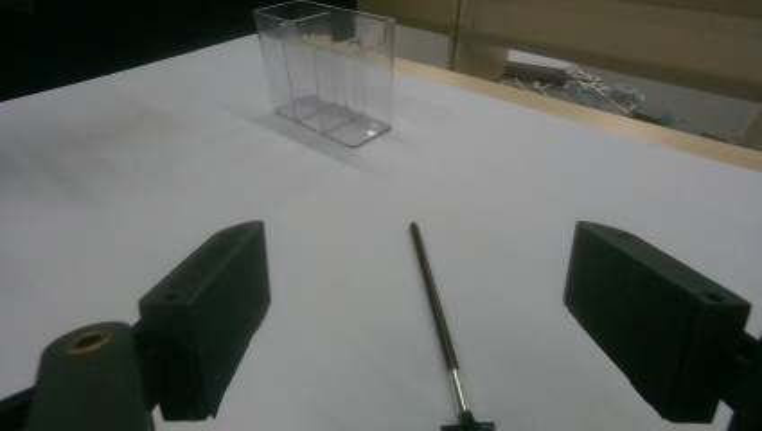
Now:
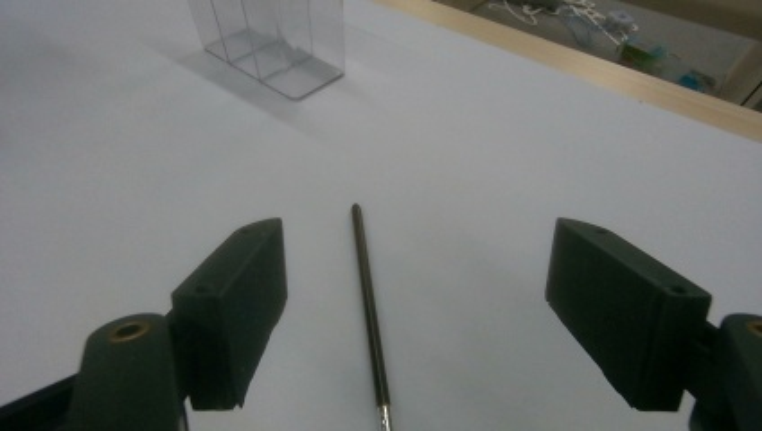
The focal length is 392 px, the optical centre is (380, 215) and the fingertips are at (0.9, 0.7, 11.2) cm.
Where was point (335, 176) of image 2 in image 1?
[392, 204]
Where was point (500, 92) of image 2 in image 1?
[528, 137]
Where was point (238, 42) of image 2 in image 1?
[302, 105]
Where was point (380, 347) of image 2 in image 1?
[446, 330]
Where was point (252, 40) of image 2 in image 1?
[316, 103]
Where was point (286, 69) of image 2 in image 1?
[344, 124]
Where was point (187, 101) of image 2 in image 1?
[264, 150]
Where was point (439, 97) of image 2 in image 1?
[476, 144]
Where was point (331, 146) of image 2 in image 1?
[386, 181]
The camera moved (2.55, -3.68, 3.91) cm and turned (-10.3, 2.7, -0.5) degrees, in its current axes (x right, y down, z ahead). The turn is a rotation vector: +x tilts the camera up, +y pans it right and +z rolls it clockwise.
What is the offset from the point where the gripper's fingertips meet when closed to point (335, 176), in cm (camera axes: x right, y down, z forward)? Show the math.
In image 1: (392, 204)
Lens distortion: small
With the camera's turn undone = (392, 204) rotated by (10.3, -2.7, 0.5) degrees = (374, 132)
Shift in y = 132 - 176 = -44 px
Pixels from centre = 132 - 215 = -83 px
Depth = (focal length * move down - pixels from centre * move ahead) / shift = (392 * (-3.68) - (-83) * 3.91) / (-44) = (-1442.56 - (-324.53)) / (-44) = -1118.03 / (-44) = 25.4 cm
Right of the camera = (x - centre x) * depth / focal length = (335 - 380) * 25.4 / 392 = -2.9 cm
Down from the camera = (y - centre y) * depth / focal length = (176 - 215) * 25.4 / 392 = -2.5 cm
From the fingertips = (right, down, depth) - fingertips = (-2.9, -2.5, 25.4) - (0.9, 0.7, 11.2) = (-3.8, -3.2, 14.2) cm
Between the fingers? no
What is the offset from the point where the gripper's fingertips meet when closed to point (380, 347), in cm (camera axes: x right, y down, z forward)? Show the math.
In image 1: (446, 330)
Lens distortion: small
With the camera's turn undone = (446, 330) rotated by (10.3, -2.7, 0.5) degrees = (424, 257)
Shift in y = 257 - 347 = -90 px
Pixels from centre = 257 - 215 = 42 px
Depth = (focal length * move down - pixels from centre * move ahead) / shift = (392 * (-3.68) - 42 * 3.91) / (-90) = (-1442.56 - 164.22) / (-90) = -1606.78 / (-90) = 17.9 cm
Right of the camera = (x - centre x) * depth / focal length = (380 - 380) * 17.9 / 392 = 0.0 cm
Down from the camera = (y - centre y) * depth / focal length = (347 - 215) * 17.9 / 392 = 6.0 cm
From the fingertips = (right, down, depth) - fingertips = (0.0, 6.0, 17.9) - (0.9, 0.7, 11.2) = (-0.9, 5.3, 6.7) cm
Between the fingers? no
